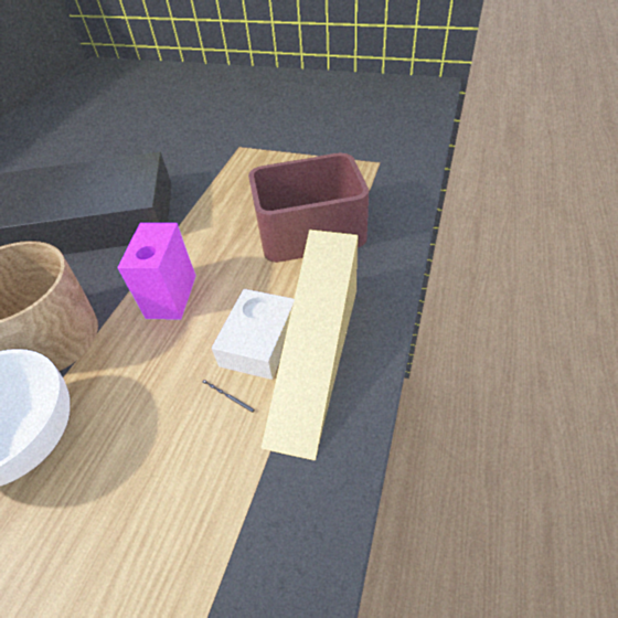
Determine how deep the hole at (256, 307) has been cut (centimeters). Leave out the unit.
0.7
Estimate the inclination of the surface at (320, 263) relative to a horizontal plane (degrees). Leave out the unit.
23
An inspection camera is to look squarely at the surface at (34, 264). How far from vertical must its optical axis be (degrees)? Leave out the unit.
88
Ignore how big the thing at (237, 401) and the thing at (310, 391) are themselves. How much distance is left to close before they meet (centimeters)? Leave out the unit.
1.5
